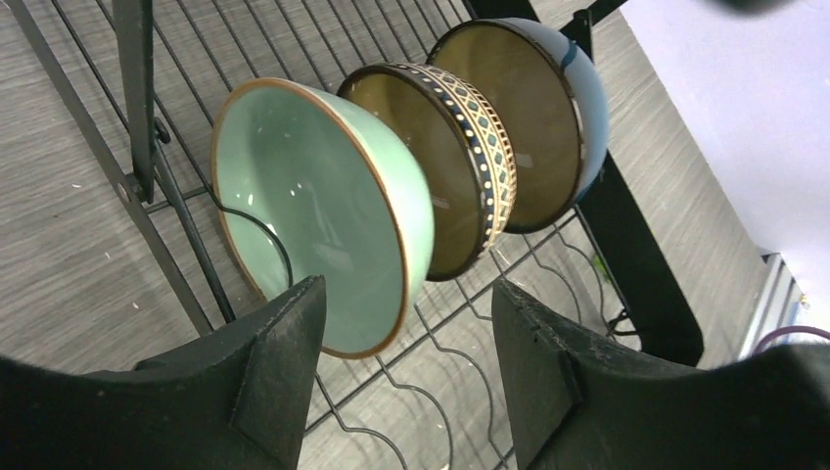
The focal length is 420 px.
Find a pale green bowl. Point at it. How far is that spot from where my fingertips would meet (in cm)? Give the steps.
Where the fingertips would meet: at (407, 288), depth ≈ 14.9 cm
Pale green bowl: at (286, 159), depth ≈ 19.6 cm
Ahead = object depth - fingertip depth = 19.6 - 14.9 = 4.7 cm
Right of the fingertips ≈ -5.7 cm
Down from the fingertips ≈ -5.4 cm
Distance = √(ahead² + right² + down²) = √(4.7² + (-5.7)² + (-5.4)²) = 9.2 cm
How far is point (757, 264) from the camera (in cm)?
54.2
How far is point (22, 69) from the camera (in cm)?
19.8
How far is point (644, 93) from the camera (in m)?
0.496
